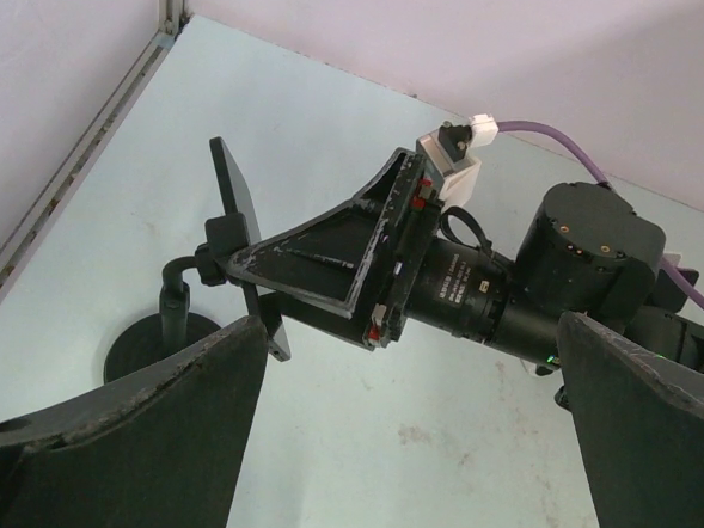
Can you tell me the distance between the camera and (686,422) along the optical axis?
0.234 feet

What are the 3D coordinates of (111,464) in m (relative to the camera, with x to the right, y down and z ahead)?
(-0.035, 0.030, 0.081)

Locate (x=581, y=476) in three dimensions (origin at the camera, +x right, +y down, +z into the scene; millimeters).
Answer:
(258, 238, 549)

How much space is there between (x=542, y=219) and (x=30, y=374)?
1.451 ft

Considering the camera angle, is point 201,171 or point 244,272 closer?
point 244,272

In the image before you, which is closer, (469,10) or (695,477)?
(695,477)

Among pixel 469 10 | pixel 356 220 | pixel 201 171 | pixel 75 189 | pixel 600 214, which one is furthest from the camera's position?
pixel 469 10

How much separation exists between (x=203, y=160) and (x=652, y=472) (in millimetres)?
623

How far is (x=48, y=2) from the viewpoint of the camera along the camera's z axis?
50.8 centimetres

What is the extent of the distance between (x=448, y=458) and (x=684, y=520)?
48.0cm

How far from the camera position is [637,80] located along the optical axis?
73.9cm

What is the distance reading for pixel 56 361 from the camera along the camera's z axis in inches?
18.91

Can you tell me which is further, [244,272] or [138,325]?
[138,325]

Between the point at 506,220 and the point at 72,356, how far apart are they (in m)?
0.555

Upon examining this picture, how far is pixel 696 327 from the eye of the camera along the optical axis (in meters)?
0.288

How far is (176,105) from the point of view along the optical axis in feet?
2.217

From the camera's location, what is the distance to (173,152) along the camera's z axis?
63.7 cm

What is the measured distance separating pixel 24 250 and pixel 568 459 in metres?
0.624

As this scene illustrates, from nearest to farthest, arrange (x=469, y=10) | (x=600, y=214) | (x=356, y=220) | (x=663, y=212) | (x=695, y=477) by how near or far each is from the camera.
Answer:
(x=695, y=477) < (x=600, y=214) < (x=356, y=220) < (x=469, y=10) < (x=663, y=212)

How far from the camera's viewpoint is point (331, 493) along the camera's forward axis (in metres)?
0.476

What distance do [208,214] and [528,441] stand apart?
442 millimetres

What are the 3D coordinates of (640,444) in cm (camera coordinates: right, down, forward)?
(5.3, 3.3, 8.8)

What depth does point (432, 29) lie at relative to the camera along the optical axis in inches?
29.00
